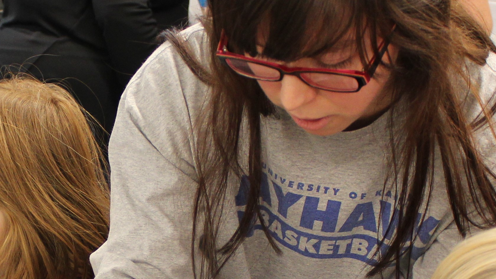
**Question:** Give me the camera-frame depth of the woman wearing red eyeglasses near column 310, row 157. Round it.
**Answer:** 1.4 meters.

